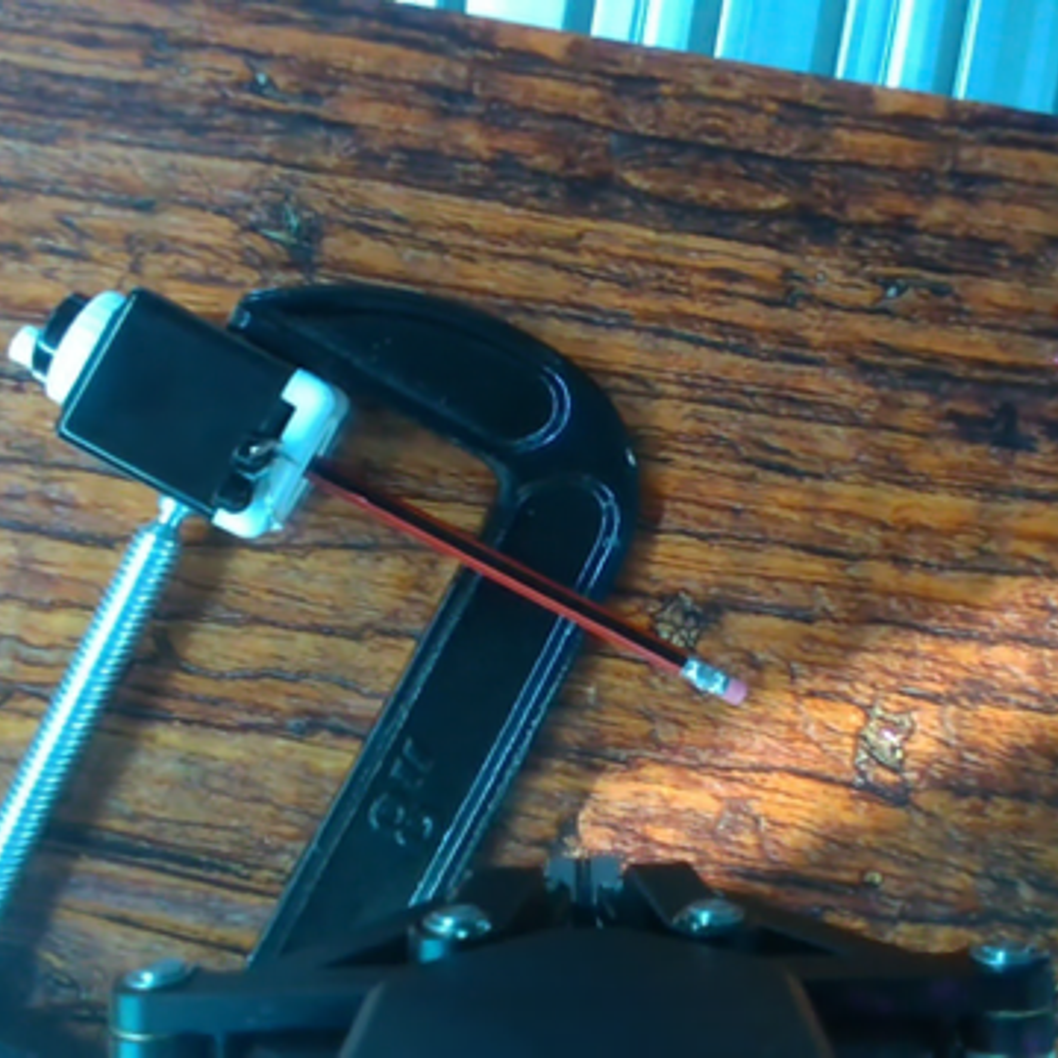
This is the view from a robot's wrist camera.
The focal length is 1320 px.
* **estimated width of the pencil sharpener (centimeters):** 4.2
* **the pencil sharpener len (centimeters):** 7.7
